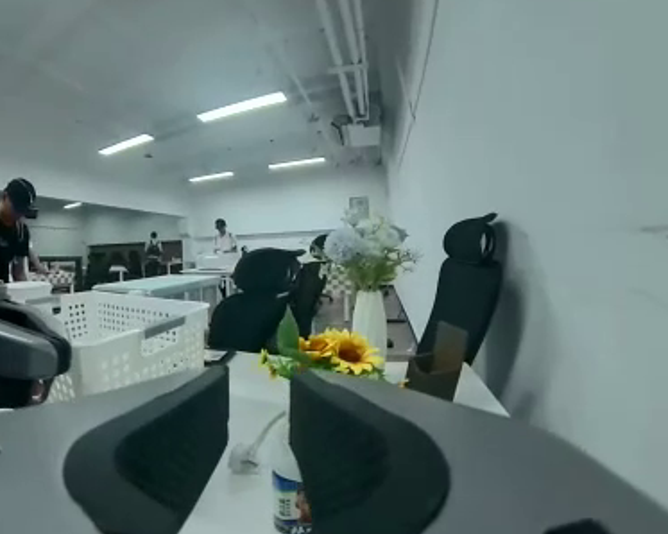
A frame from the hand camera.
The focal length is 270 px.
Estimate the real-world distance between the spot at pixel [237, 201] and the spot at pixel [126, 174].

I get 2.73 meters.

Estimate, in the real 3D scene, the distance from the spot at pixel [47, 25] to the spot at pixel [459, 215].

I get 4.43 meters.

Please tell me the depth of the spot at pixel [47, 25] as seen from the camera.

Depth: 1.19 meters.

Estimate the true distance between the spot at pixel [102, 81] and the spot at pixel [217, 115].

I'd say 2.01 meters.

Depth estimate for the spot at pixel [126, 174], please.

Around 4.66 meters.

Of the spot at pixel [237, 131] and the spot at pixel [217, 115], which sits deeper in the scene?

The spot at pixel [237, 131] is farther.

The spot at pixel [459, 215] — depth?

Looks like 1.47 meters.

How far back from the lens is the spot at pixel [237, 201]?

It's 5.43 meters away.

